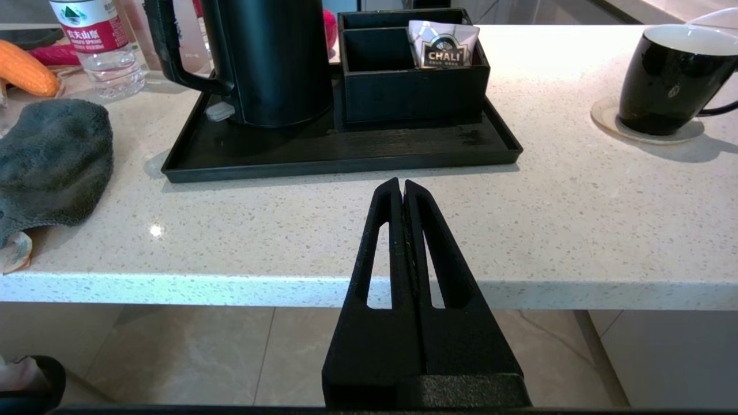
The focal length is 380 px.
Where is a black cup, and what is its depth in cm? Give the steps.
Pixel: (669, 75)
Opposite edges: (662, 135), (695, 25)
Apparent span = √((695 − 662)² + (135 − 25)²) = 115 px
Actual span ≈ 12.1 cm
Depth = focal length × actual span / apparent span = 380 × 12.1 / 115 = 40.0 cm
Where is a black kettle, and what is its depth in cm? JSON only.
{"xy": [271, 57], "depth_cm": 38.8}
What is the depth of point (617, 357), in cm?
100.6
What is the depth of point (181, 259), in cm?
30.3
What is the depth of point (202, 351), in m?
1.15
